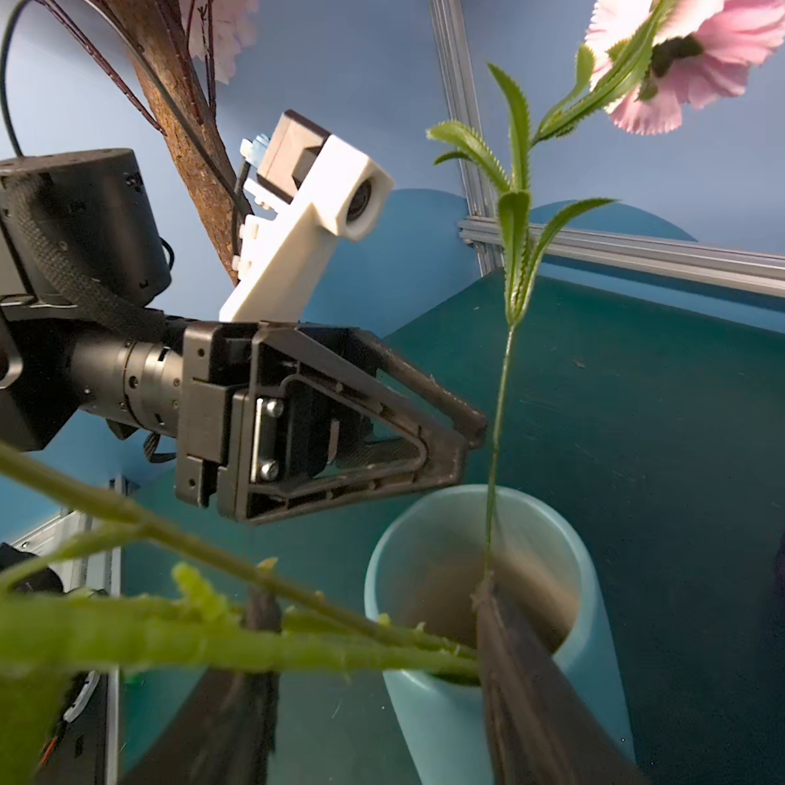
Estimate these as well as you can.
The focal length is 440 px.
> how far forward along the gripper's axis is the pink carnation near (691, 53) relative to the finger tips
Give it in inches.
About 6.2 inches
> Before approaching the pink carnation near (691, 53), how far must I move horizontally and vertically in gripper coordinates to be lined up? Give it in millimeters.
Right by 133 millimeters; up by 117 millimeters
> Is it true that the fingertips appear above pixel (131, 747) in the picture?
Yes
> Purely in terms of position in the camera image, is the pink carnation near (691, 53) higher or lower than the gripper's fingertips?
Higher
